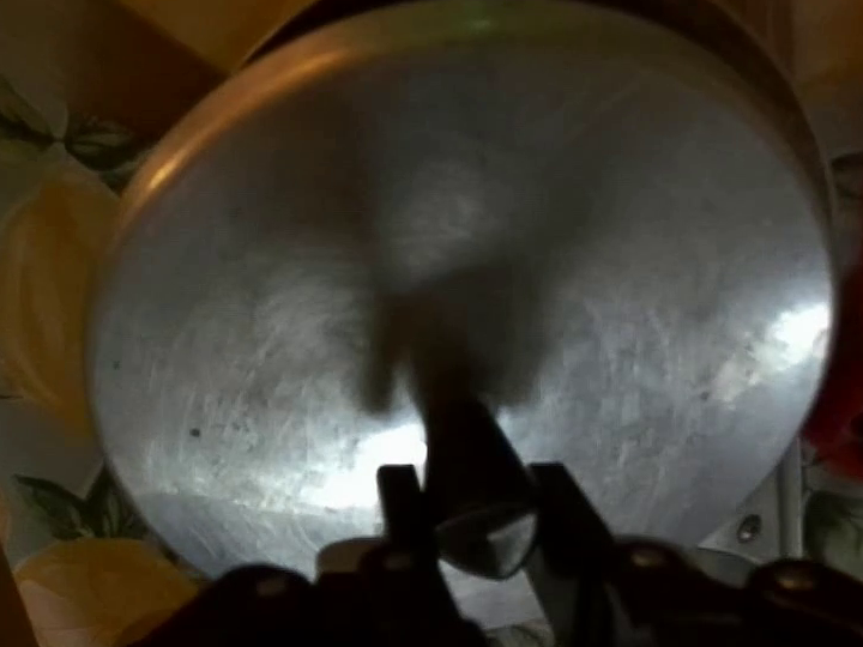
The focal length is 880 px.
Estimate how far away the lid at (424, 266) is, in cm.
15.9
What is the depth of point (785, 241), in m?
0.157
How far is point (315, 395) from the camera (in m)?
0.175
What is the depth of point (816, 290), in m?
0.163
